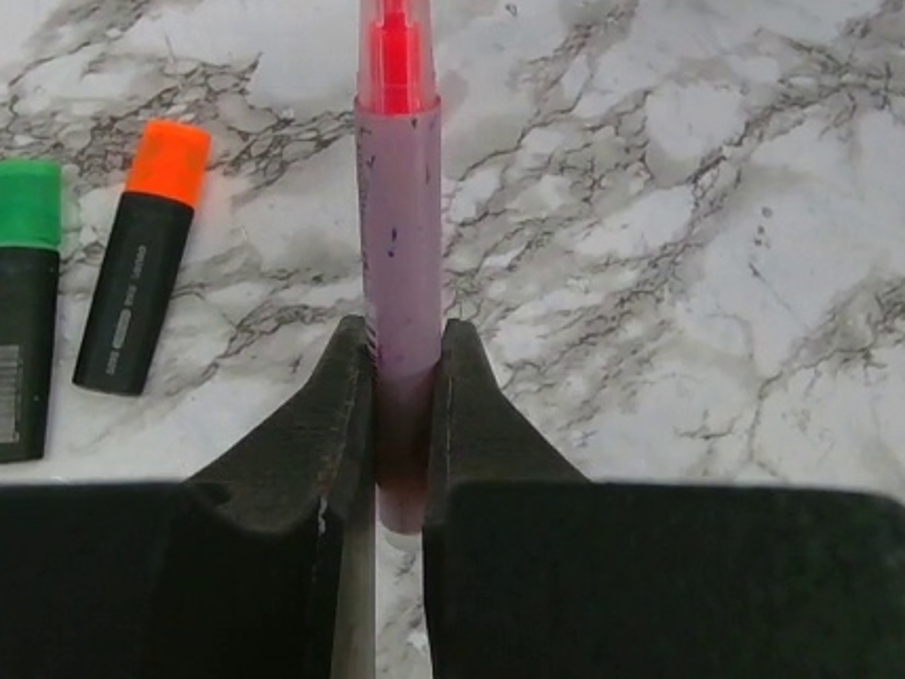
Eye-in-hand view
How long is the orange-capped black marker at its longest point?
Answer: Approx. 105 mm
what is distance of the orange-capped black marker to the camera
Answer: Approx. 312 mm
The orange-capped black marker — how wide is it in reality?
Answer: Approx. 27 mm
Is the green-ended pen at (13, 302) nearer the camera than the pink pen at (397, 108), or is it the reverse?
Answer: The pink pen
